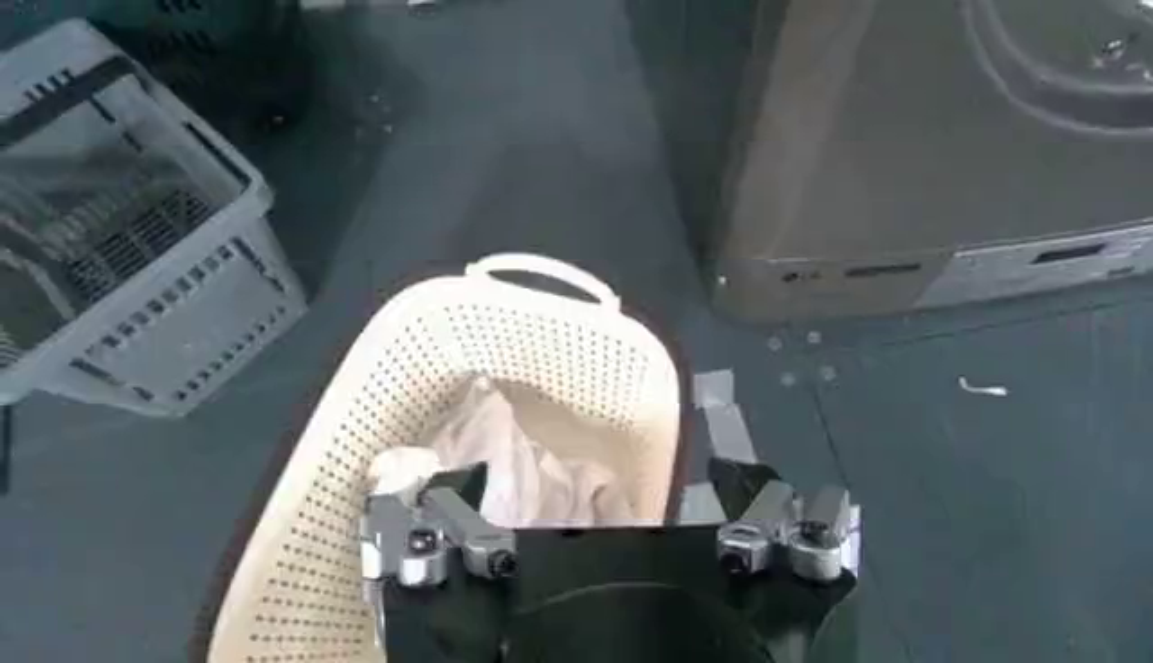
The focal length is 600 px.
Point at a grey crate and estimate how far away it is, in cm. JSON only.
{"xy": [125, 253], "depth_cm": 73.8}
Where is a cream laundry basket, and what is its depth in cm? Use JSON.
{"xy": [344, 469], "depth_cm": 49.2}
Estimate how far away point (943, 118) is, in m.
0.43
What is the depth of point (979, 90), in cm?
41.1
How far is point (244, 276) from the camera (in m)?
0.61
